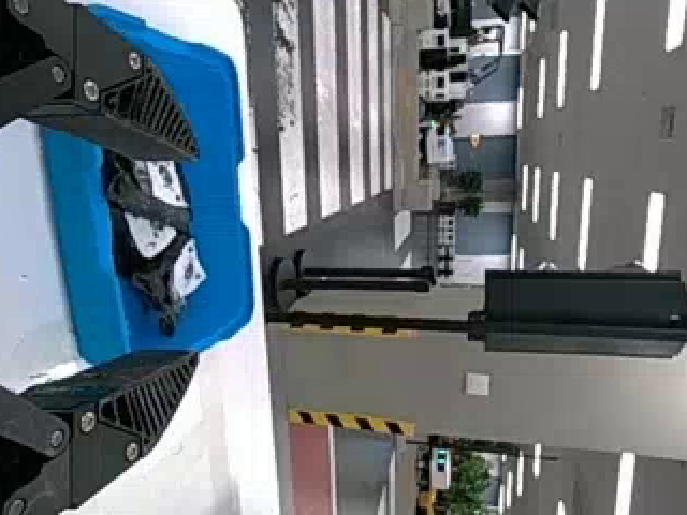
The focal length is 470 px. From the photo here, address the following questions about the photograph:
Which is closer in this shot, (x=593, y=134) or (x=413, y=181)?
(x=593, y=134)

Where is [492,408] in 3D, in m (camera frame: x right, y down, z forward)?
(0.846, 0.860, 2.610)

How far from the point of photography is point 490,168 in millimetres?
10426

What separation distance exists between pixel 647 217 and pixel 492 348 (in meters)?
3.14

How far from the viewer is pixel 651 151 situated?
13.521ft

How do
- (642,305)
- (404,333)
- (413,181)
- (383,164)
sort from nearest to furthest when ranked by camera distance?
(642,305), (404,333), (383,164), (413,181)

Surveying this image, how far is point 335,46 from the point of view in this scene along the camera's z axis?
3687 mm

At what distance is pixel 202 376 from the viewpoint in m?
0.63

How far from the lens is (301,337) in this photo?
9.269 feet

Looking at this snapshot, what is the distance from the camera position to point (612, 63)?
5.24 m

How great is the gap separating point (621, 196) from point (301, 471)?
13.613ft

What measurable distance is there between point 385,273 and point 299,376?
0.85 metres

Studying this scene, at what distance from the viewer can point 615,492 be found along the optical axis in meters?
4.55

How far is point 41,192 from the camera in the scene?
38.2 cm

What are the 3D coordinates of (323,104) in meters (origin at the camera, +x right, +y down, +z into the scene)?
(-0.150, -1.142, 3.448)

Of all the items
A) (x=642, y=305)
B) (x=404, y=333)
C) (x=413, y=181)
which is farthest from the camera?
(x=413, y=181)

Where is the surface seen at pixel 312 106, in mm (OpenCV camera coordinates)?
(-217, -1064, 3260)

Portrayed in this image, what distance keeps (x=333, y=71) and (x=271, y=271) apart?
73.88 inches

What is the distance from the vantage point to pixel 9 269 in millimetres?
360

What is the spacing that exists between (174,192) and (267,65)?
2356mm

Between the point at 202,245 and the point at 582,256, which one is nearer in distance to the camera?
the point at 202,245

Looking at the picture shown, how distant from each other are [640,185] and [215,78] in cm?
481.4

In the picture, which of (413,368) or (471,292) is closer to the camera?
(413,368)
